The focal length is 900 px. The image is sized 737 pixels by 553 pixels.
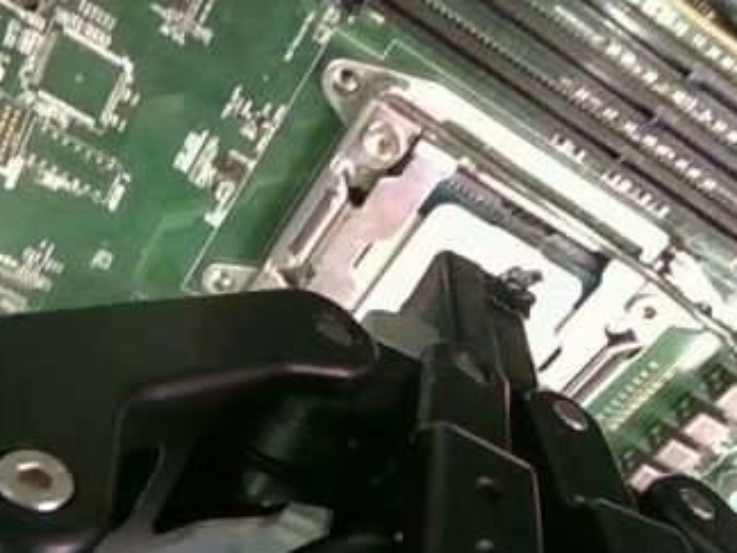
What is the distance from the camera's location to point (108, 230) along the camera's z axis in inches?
8.14

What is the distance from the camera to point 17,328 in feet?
0.28

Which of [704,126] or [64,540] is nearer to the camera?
[64,540]

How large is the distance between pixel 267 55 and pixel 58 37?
0.138 ft

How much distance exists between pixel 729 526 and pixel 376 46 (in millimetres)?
111

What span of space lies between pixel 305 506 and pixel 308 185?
9.7cm

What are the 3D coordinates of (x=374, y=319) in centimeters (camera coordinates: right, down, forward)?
(0.1, 0.7, 13.8)

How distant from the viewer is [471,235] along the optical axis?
0.621 ft

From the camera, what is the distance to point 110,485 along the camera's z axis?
0.242 ft

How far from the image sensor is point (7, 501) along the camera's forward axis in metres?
0.07

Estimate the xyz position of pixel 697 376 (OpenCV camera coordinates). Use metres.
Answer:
(0.079, 0.024, 0.212)

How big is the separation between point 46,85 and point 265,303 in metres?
0.11

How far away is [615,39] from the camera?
0.17m

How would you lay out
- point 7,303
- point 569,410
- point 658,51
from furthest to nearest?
point 7,303 → point 658,51 → point 569,410

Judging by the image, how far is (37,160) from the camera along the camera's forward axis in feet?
0.65

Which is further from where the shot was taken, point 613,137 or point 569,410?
point 613,137

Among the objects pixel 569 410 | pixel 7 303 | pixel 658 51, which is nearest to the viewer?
pixel 569 410

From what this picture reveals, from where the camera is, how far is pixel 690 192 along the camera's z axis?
18.5cm

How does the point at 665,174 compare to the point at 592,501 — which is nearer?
the point at 592,501

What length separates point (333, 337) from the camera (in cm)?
11.0

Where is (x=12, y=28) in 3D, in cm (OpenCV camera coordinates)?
(-7.0, -4.9, 18.5)

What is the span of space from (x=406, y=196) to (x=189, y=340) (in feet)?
0.32
